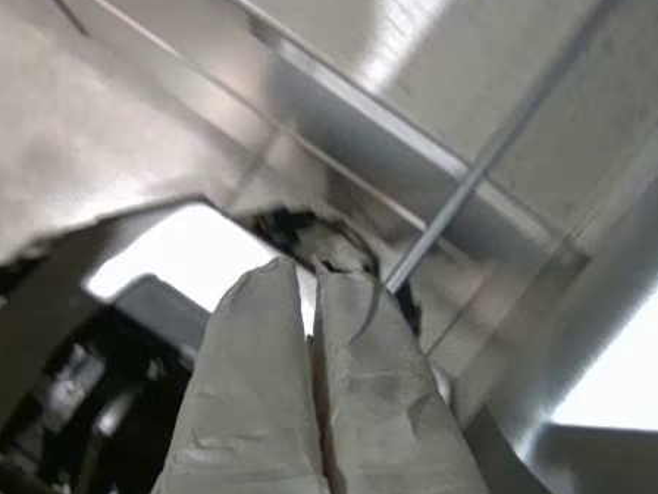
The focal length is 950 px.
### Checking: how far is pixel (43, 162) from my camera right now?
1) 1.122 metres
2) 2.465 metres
1)

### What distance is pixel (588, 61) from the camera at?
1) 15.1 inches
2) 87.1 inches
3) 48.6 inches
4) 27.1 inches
1)

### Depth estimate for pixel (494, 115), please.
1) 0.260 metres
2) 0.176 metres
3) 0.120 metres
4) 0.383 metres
4)

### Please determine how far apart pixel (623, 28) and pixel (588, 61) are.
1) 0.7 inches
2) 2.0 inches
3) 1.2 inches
1)

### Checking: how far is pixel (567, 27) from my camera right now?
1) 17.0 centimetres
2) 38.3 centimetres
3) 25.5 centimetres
2)

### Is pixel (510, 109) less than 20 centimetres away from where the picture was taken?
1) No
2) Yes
1)

